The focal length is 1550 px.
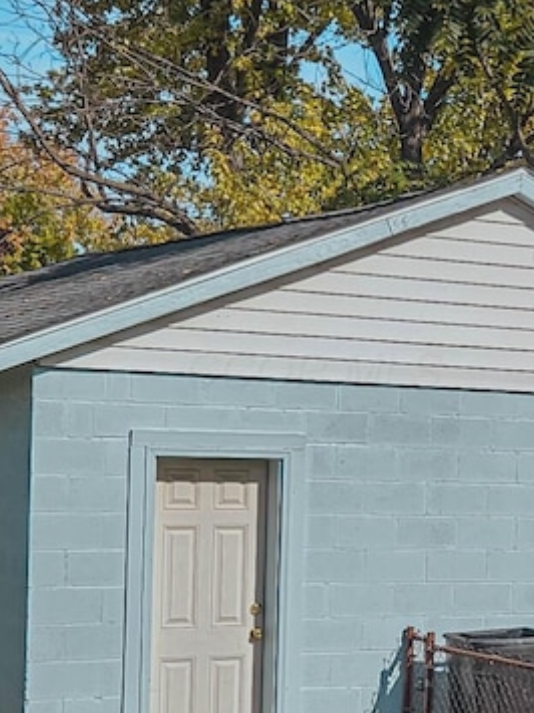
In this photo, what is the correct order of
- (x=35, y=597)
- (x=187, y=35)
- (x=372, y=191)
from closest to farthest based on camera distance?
(x=35, y=597) < (x=372, y=191) < (x=187, y=35)

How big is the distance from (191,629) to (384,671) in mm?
1418

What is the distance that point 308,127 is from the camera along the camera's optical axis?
2337 centimetres

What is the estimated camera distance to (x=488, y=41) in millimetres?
18214

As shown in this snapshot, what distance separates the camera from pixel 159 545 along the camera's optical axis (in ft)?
32.8

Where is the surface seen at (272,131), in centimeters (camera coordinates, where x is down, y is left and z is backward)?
(-334, -8, -2307)

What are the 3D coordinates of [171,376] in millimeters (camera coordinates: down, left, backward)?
(128, 606, -9897)

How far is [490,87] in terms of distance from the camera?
1964cm

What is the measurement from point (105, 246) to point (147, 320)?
558 inches

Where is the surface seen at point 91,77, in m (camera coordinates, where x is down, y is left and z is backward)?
(-3.76, 2.36, -21.01)

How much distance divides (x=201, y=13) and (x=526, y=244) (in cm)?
1418

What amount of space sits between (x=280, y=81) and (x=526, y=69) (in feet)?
21.9

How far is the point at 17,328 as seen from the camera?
9788mm

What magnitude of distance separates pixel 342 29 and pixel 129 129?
4545 millimetres

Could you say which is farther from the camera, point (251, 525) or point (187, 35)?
point (187, 35)

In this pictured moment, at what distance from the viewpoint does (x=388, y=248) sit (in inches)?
417

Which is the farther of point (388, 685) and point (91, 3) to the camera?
point (91, 3)

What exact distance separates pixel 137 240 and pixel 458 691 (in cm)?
1414

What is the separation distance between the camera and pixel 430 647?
10.2 m

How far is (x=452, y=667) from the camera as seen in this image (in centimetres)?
1045

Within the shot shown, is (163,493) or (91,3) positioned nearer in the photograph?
(163,493)

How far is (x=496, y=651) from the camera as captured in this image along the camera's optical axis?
10.4m

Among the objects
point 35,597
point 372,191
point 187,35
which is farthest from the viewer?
point 187,35
